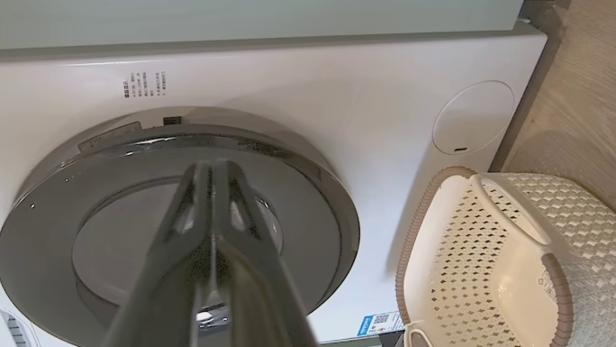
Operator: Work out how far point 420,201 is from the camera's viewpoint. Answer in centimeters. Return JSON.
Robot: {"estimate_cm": 66.2}
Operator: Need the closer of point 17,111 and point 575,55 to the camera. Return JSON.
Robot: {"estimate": "point 17,111"}
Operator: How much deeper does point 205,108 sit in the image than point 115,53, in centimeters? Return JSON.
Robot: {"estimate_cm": 7.1}
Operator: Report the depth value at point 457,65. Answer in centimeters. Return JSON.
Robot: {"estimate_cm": 53.0}
